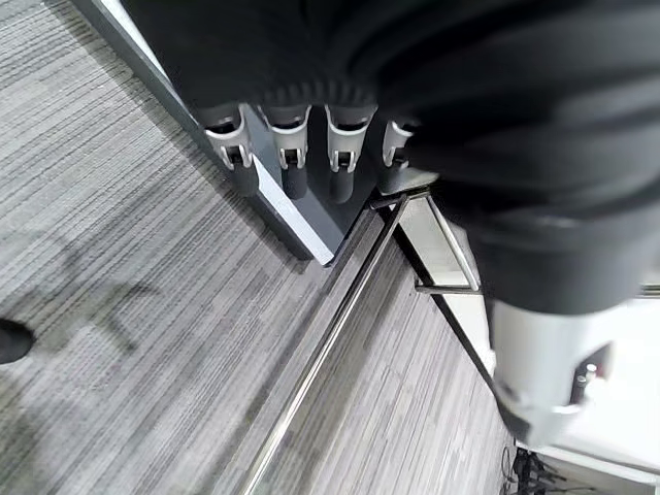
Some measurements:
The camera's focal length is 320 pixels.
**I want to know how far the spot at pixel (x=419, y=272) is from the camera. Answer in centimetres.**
roughly 129.9 centimetres

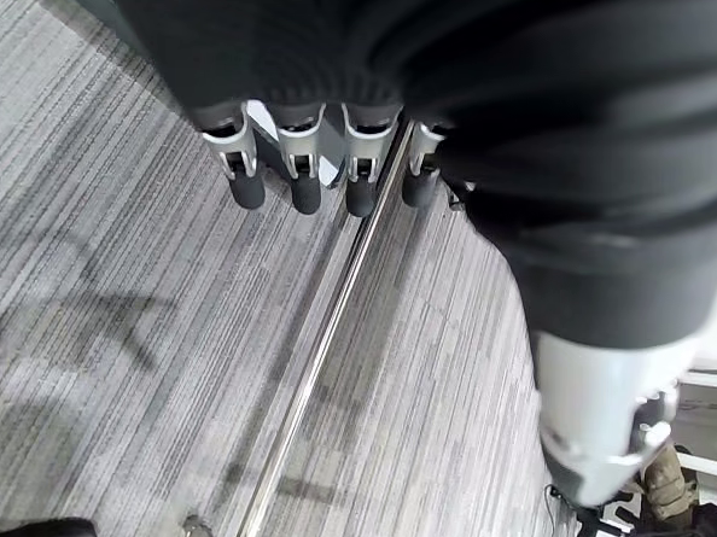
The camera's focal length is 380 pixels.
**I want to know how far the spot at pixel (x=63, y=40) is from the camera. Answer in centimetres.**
roughly 56.7 centimetres

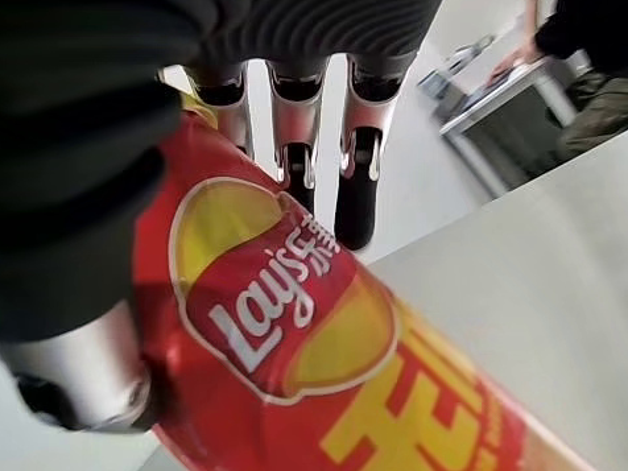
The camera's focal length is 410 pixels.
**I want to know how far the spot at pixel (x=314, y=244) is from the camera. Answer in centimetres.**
roughly 9.9 centimetres

